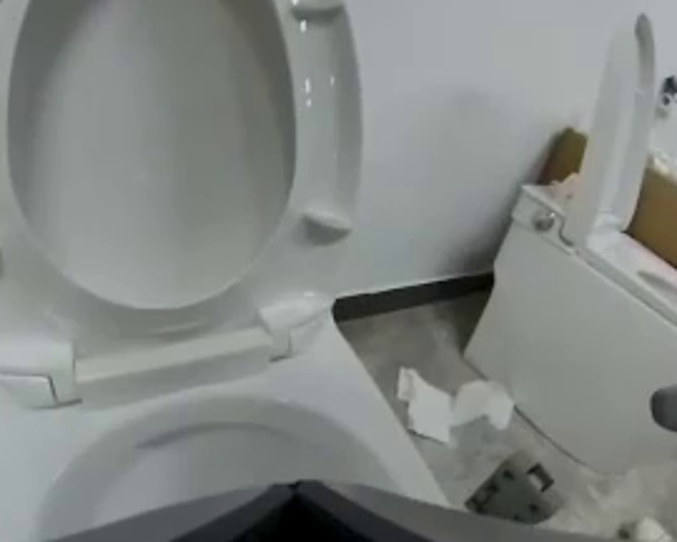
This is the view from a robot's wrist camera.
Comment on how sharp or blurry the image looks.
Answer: The image is somewhat soft and blurry, with little fine detail.
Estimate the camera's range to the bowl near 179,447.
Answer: Approximately 0.350 metres.
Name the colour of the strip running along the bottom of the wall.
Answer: Dark grey or black
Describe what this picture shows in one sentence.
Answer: Two white toilets with their lids raised stand near a pale wall, with scraps of white material and a grey object on the floor between them.
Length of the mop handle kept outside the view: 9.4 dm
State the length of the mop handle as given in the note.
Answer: The mop handle is 9.4 dm long.
